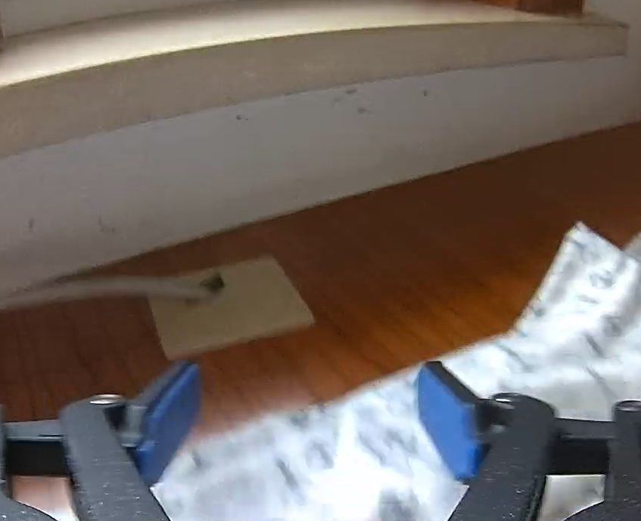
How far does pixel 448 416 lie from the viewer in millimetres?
108

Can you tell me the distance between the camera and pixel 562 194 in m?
0.369

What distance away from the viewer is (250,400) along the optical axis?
0.212m

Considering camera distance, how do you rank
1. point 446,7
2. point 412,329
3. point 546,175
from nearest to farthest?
point 412,329 < point 446,7 < point 546,175

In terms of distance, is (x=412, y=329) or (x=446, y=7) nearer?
(x=412, y=329)

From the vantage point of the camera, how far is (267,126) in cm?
30.0

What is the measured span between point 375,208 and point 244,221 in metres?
0.081

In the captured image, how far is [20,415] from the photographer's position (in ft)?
0.641

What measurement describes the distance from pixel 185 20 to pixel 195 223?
0.114 meters

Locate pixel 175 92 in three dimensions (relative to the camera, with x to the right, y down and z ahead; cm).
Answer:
(-6.1, -7.0, 22.2)

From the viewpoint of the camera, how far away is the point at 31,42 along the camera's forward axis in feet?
0.836

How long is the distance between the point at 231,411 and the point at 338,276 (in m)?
0.099

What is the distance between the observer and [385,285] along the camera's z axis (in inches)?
10.96

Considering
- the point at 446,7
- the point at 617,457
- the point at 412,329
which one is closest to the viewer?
the point at 617,457

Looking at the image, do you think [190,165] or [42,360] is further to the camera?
[190,165]

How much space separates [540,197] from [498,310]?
0.458 ft

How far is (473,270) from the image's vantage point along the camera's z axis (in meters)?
0.291

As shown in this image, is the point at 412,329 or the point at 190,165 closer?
the point at 412,329

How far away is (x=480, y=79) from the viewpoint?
1.220 feet

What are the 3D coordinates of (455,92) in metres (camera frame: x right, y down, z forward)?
(0.093, -0.114, 0.365)

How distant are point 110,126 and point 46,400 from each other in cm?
11.4

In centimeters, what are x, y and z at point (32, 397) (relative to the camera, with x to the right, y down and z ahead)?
(-11.7, 5.8, 20.4)

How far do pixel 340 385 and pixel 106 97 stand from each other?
14.9 centimetres
